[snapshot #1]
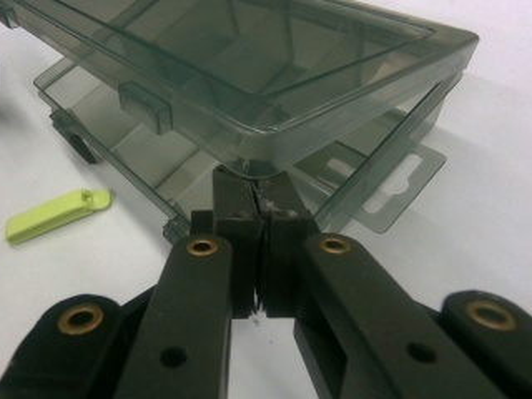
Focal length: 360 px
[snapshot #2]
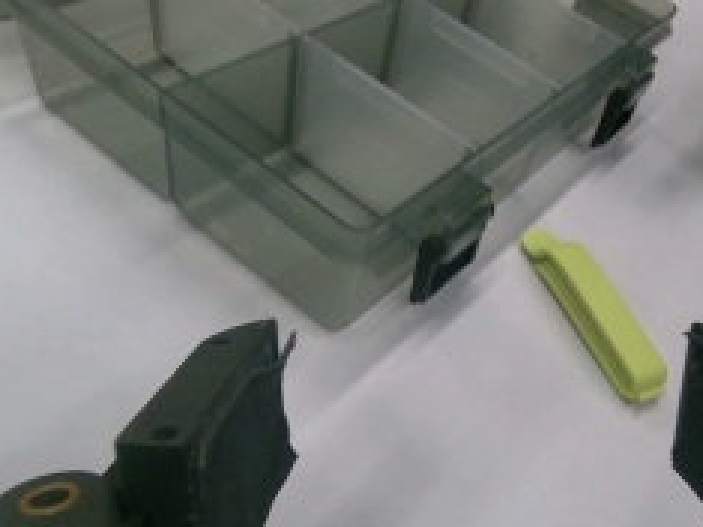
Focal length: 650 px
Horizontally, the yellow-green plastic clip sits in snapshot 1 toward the left.
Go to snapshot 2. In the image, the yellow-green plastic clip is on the right.
